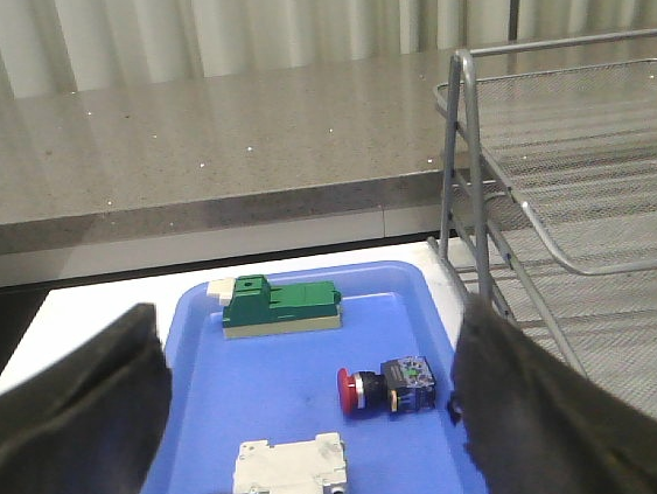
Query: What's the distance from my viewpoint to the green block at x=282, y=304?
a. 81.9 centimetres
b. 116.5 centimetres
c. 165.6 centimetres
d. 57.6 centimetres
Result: d.
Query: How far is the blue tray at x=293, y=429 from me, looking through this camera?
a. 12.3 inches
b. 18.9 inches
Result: b.
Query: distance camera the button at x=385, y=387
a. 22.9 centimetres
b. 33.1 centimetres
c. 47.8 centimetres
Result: c.
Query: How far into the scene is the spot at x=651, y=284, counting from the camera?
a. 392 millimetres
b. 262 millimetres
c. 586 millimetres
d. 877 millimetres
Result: c.
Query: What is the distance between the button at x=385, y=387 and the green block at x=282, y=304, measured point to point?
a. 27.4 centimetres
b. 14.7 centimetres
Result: b.
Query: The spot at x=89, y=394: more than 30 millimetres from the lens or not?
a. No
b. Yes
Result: b.
